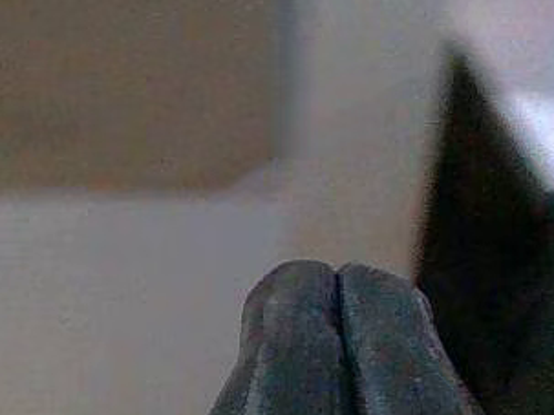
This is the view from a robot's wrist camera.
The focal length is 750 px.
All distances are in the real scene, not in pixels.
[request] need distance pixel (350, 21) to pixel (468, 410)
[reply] about 37.5 cm
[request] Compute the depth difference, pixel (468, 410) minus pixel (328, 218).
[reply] about -43.5 cm
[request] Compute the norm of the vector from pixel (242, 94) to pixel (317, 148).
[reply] about 6.2 cm
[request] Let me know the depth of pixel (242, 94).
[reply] about 44.1 cm
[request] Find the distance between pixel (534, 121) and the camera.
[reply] about 38.9 cm
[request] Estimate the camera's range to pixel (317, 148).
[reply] about 47.1 cm
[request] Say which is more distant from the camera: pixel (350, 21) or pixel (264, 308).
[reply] pixel (350, 21)
